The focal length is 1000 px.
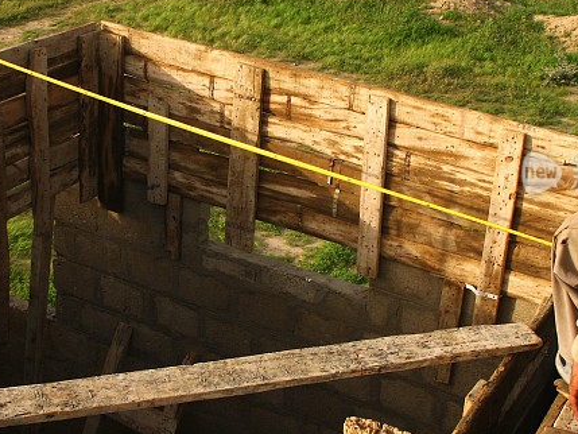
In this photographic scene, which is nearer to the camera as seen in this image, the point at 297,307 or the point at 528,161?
the point at 528,161

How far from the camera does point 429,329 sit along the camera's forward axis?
701cm

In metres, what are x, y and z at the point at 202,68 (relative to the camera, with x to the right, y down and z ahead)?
(-0.61, -1.06, 7.06)

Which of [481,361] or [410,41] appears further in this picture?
[410,41]

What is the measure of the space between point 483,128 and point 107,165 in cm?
307

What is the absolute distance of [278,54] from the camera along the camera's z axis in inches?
551

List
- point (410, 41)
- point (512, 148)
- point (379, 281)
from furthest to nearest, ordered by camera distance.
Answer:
point (410, 41)
point (379, 281)
point (512, 148)

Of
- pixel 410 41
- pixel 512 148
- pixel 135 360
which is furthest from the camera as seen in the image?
pixel 410 41

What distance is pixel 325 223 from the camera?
23.3 ft

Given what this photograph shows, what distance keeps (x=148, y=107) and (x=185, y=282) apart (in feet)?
4.79

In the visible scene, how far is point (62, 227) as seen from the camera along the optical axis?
837 cm

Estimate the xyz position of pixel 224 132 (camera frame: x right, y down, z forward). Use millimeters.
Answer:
(-465, -606, 7176)

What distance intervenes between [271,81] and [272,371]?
3044 mm

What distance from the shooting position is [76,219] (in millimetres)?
8254

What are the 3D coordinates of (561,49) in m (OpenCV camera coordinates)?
(3.87, -2.39, 14.19)

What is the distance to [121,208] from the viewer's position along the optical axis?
797 centimetres

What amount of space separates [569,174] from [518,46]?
8771 mm

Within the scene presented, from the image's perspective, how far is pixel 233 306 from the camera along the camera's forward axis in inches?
310

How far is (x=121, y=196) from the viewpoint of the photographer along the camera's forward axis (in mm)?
7905

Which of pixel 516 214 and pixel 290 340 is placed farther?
pixel 290 340

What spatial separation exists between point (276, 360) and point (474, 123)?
8.19 feet

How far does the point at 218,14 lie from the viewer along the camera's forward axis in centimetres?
1538

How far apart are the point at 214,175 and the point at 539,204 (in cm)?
243
